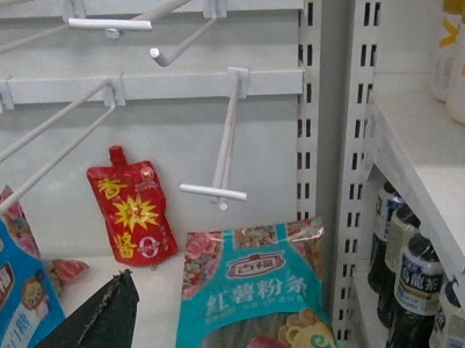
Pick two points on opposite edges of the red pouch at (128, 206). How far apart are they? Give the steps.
Physical size ≈ 8.5 cm
Edge pixels: (104, 215), (163, 195)
Size in the image = √((163 − 104)² + (215 − 195)²) = 62 px
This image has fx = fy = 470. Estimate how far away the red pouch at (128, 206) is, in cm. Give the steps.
Distance = focal length × physical size ÷ size in the image = 470 × 8.5 ÷ 62 = 64.4 cm
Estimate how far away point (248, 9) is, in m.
0.534
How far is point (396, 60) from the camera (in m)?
0.579
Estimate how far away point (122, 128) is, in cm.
59.1
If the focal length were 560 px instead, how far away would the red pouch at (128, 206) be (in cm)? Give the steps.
Distance = focal length × physical size ÷ size in the image = 560 × 8.5 ÷ 62 = 76.8 cm
